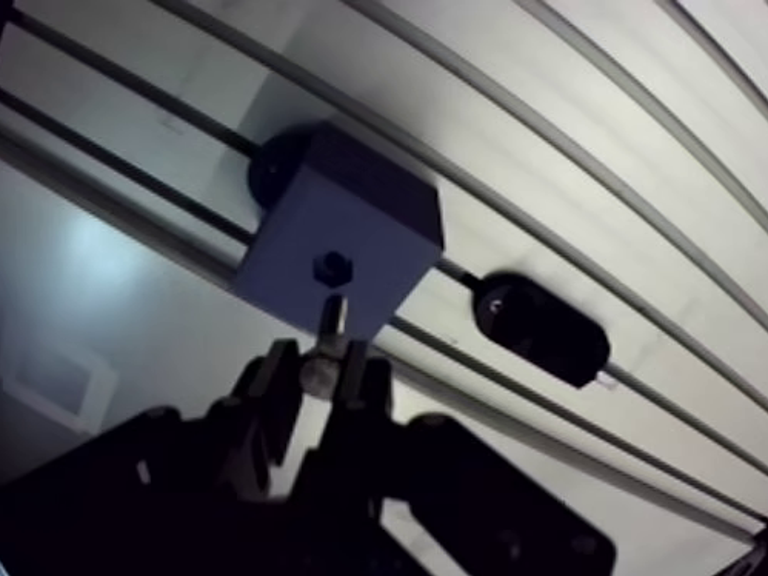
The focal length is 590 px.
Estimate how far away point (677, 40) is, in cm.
27.6
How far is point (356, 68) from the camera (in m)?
0.28
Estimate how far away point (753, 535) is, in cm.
54.8
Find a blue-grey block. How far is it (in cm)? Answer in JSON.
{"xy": [353, 208], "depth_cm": 25.4}
